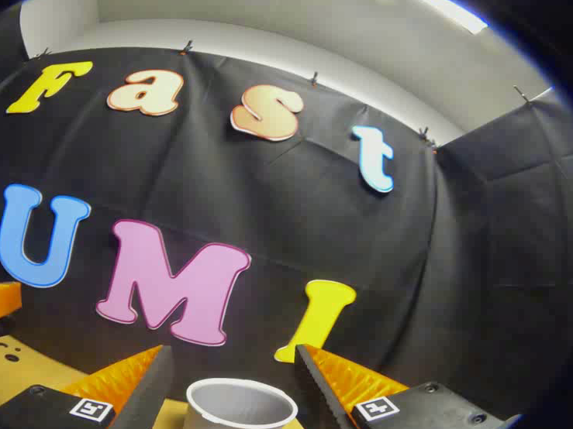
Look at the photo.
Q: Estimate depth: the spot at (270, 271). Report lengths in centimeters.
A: 61.4 cm
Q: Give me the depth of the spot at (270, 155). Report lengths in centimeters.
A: 65.7 cm
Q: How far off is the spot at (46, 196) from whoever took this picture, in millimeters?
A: 439 mm
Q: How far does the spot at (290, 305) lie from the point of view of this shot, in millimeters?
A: 620 mm
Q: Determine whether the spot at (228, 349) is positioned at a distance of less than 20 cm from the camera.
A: Nope
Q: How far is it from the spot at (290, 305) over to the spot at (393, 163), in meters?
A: 0.637 m
